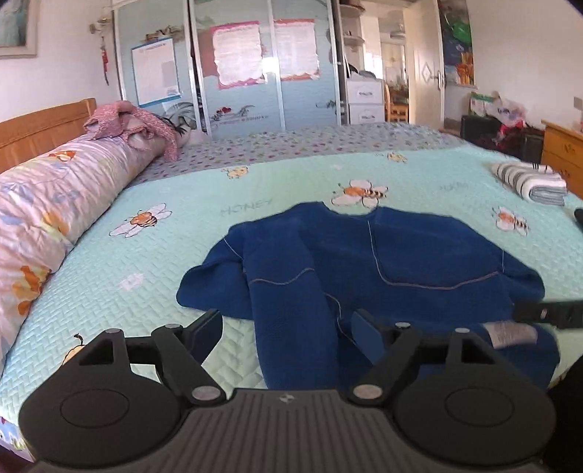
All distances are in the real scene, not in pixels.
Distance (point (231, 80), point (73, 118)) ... 1.42 m.
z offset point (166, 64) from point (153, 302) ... 1.53 m.
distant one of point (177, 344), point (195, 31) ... Point (195, 31).
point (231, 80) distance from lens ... 2.11 m.
